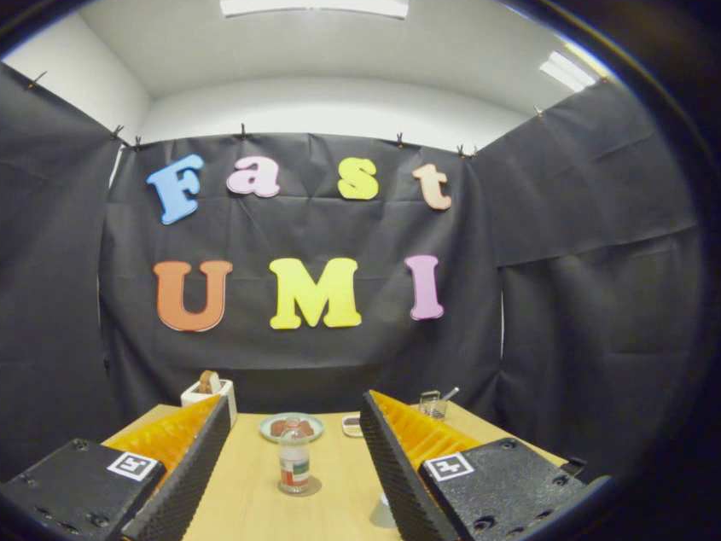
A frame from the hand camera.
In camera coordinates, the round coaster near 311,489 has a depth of 39.7 centimetres.
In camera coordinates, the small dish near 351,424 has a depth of 76.4 centimetres.
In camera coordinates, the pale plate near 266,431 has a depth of 65.9 centimetres.
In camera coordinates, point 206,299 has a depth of 92.3 centimetres.
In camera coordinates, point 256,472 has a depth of 43.8 centimetres.
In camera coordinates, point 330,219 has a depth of 114.1 centimetres.
